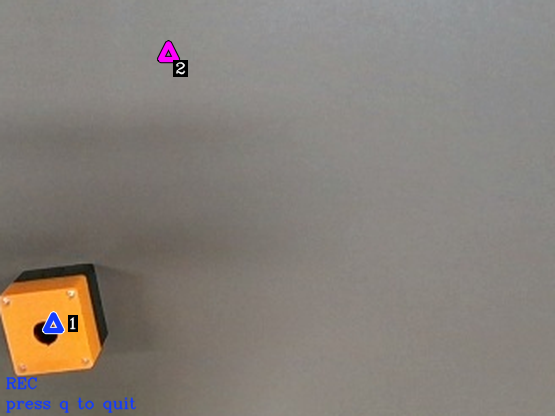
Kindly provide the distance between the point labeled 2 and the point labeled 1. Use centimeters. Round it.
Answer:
26 cm
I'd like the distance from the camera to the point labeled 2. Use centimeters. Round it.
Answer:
57 cm
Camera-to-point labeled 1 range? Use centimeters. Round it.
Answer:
57 cm
